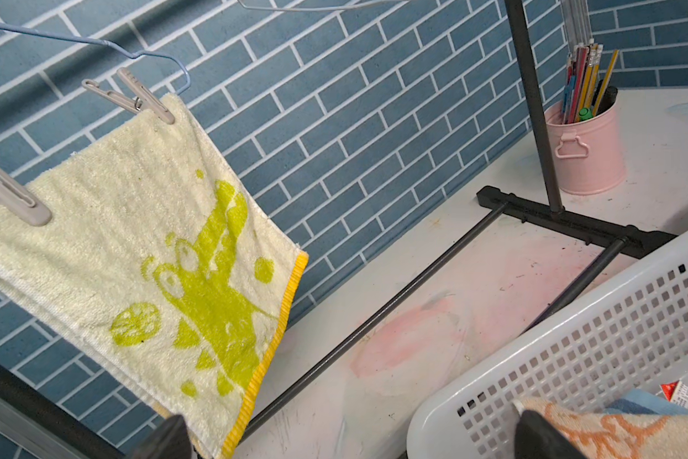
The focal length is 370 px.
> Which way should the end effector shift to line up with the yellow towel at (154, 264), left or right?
Left.
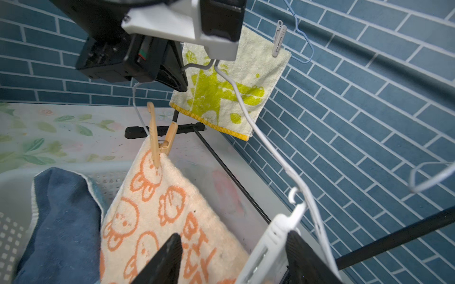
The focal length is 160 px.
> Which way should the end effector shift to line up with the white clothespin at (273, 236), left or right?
Right.
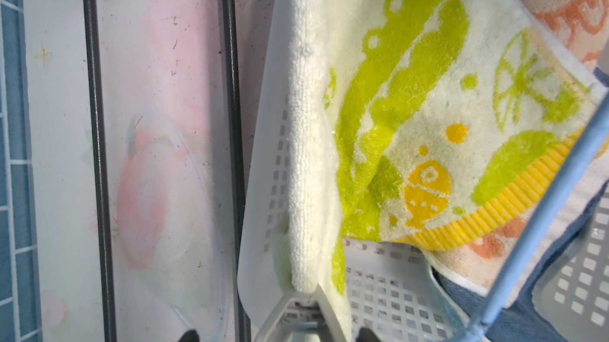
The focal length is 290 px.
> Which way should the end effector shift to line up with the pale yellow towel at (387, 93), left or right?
Right.
